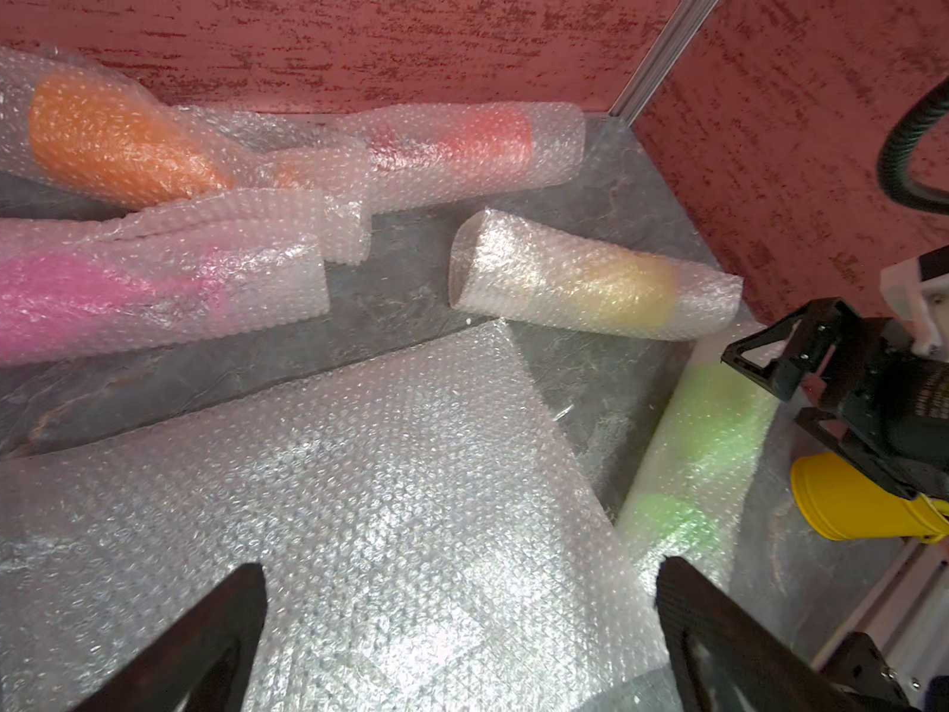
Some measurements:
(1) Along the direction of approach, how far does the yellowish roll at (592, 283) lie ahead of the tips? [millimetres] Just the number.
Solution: 330
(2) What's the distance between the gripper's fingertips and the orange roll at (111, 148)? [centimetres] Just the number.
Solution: 38.6
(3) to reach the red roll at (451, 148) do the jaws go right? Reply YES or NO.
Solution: NO
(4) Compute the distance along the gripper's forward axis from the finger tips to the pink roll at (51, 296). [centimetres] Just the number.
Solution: 17.4
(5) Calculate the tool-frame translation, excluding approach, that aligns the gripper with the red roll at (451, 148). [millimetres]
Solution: left: 10, up: 78
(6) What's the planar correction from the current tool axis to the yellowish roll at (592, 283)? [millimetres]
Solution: right: 133, down: 37
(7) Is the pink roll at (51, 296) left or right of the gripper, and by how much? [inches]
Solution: left: 10.0
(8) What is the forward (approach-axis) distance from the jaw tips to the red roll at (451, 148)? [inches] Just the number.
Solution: 15.7
